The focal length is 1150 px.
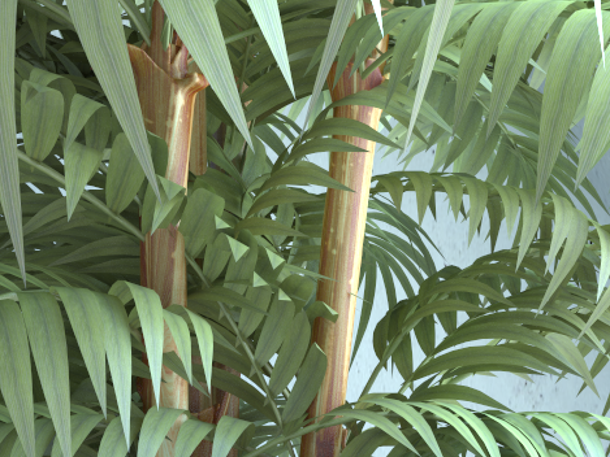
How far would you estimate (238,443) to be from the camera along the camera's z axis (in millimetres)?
667

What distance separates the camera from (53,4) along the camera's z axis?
590mm

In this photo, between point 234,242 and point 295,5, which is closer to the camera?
point 234,242

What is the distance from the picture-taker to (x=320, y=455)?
2.14 ft

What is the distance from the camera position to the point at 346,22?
22 cm

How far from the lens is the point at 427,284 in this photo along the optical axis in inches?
30.4

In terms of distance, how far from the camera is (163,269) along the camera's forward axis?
0.61m

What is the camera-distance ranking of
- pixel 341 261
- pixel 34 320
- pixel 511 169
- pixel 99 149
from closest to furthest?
pixel 34 320 → pixel 99 149 → pixel 341 261 → pixel 511 169

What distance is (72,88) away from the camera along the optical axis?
54 centimetres

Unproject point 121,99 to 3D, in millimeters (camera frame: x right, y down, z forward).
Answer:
(-39, -27, 248)

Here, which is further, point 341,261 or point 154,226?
point 341,261

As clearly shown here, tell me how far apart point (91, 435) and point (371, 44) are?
1.26 feet

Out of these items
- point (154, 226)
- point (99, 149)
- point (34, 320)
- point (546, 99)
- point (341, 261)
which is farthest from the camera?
point (341, 261)

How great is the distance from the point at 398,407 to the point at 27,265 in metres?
0.20

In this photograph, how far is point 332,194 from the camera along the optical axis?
0.65m

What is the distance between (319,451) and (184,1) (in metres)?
0.43

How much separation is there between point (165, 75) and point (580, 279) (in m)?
0.37

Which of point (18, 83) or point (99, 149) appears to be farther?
point (99, 149)

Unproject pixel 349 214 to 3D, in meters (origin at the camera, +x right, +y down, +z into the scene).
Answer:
(0.03, -0.01, 0.65)

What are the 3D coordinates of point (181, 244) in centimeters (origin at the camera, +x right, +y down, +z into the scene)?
(-6, 1, 61)

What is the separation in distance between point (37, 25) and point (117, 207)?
0.35ft

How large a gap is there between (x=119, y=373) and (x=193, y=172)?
203 mm

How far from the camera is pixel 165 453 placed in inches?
24.5
